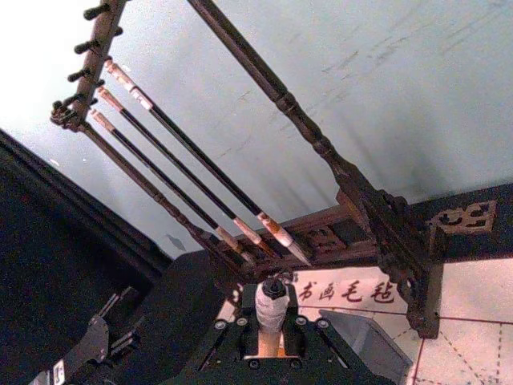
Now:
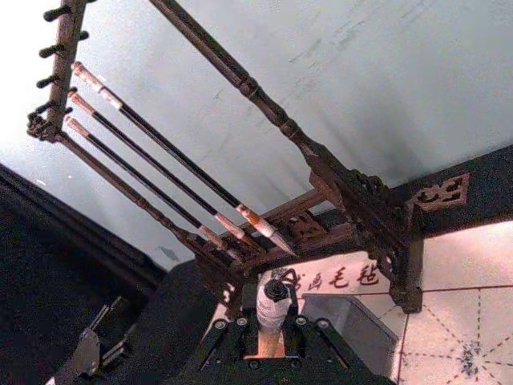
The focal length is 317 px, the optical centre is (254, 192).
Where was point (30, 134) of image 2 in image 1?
[53, 121]
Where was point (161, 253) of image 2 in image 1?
[168, 241]
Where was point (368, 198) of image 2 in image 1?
[393, 220]
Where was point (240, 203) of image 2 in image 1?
[261, 211]
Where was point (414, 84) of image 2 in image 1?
[450, 106]
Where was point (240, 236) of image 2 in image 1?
[257, 241]
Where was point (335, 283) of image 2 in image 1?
[348, 296]
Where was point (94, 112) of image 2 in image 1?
[122, 109]
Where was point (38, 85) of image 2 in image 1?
[69, 79]
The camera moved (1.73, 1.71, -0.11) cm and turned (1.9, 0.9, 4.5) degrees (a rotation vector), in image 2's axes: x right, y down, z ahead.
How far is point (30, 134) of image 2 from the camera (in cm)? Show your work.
Match in image 1: (53, 121)
Lens distortion: small
Without the rotation = (53, 121) rotated by (-1.9, -0.9, -4.5) degrees = (43, 147)
Disparity in x = 43 - 30 = 13 px
Pixels from centre = 43 - 254 = -211 px
Depth = (focal length * move right - pixels from centre * move ahead) / disparity = (317 * 1.73 - (-211) * (-0.11)) / 13 = (548.41 - 23.21) / 13 = 525.2 / 13 = 40.4 cm
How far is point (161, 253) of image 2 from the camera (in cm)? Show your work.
Match in image 1: (168, 241)
Lens distortion: small
Without the rotation = (168, 241) rotated by (-1.9, -0.9, -4.5) degrees = (167, 259)
Disparity in x = 167 - 161 = 6 px, too small to triangulate
Depth: about 94.5 cm
